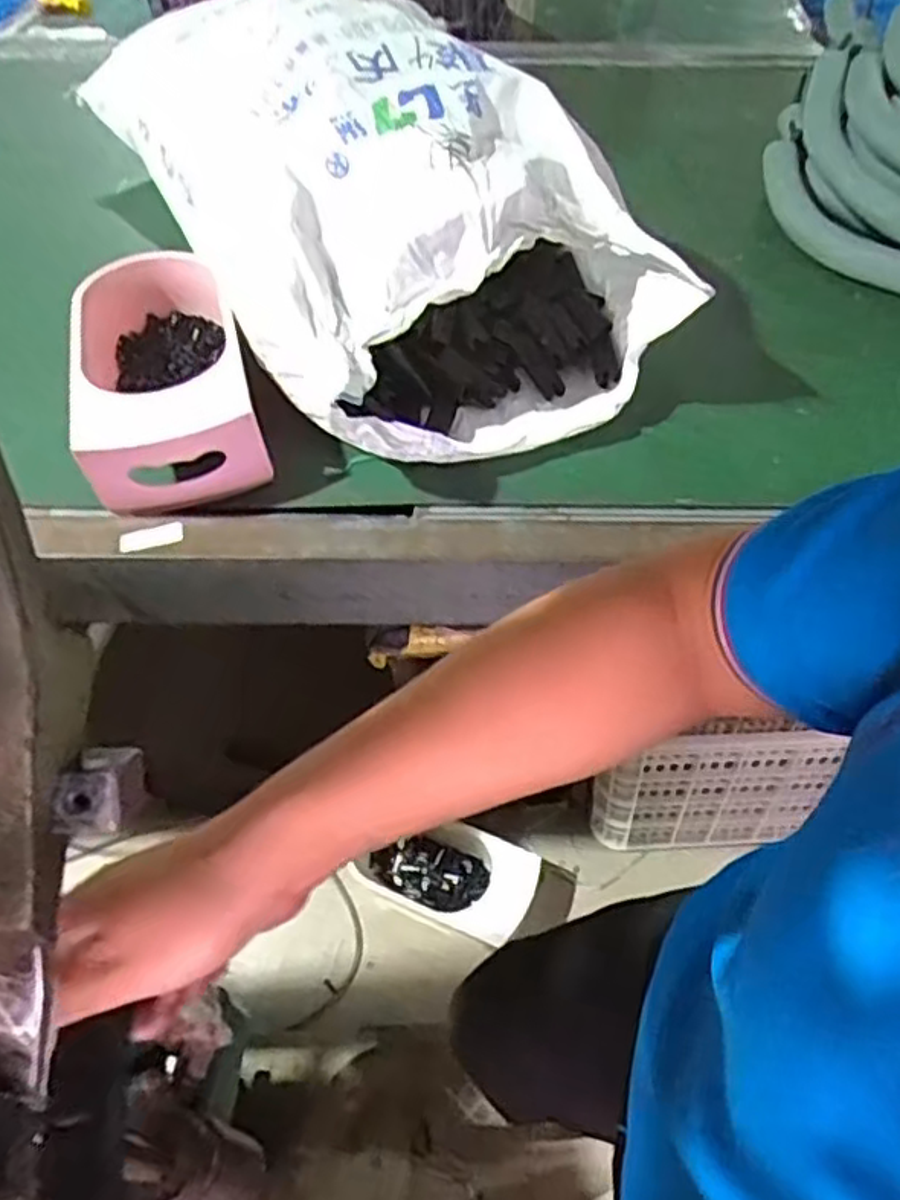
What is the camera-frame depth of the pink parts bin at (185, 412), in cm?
83.5
